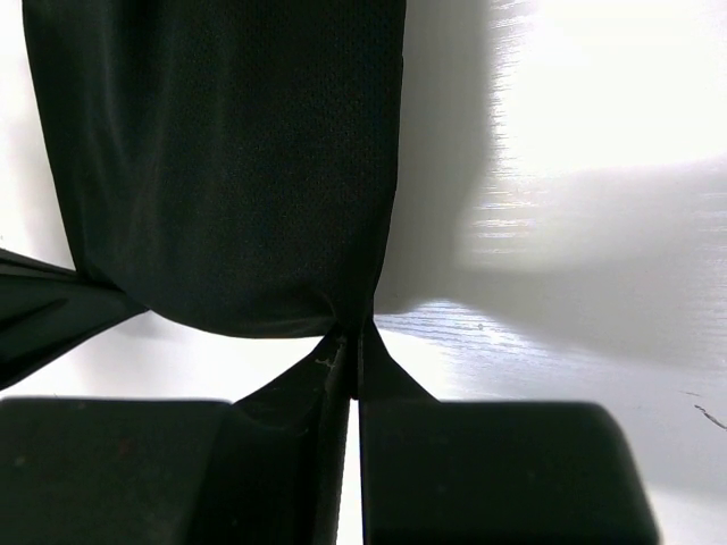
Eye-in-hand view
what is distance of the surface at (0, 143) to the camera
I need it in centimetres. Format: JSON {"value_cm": 27.1}
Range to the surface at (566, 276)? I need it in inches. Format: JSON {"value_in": 5.3}
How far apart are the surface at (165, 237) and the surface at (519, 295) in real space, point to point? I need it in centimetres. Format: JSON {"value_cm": 14.4}
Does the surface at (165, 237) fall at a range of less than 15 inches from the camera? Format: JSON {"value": true}
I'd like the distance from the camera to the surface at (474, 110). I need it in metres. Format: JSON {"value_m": 0.131}
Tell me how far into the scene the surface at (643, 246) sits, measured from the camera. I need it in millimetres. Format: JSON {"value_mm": 121}
